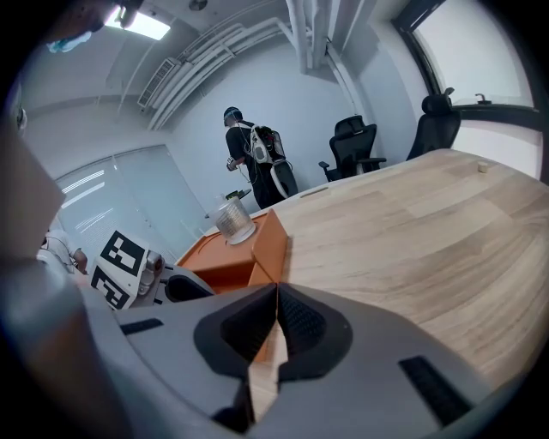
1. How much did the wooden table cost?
The photo can't show its price.
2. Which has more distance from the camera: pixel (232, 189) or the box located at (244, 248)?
pixel (232, 189)
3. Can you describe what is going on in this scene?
A gripper with dark fingertips is held near a wooden table, with an orange box-like object and a clear container close by. In the background, a person in dark clothes and a cap stands near the wall wearing a backpack. There are also black office chairs, white walls and pipes near the ceiling.
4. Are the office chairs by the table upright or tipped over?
They are upright.
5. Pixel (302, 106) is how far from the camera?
1.47 meters
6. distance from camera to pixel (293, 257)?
0.24 meters
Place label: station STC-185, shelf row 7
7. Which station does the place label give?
STC-185
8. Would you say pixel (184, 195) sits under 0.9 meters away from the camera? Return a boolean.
false
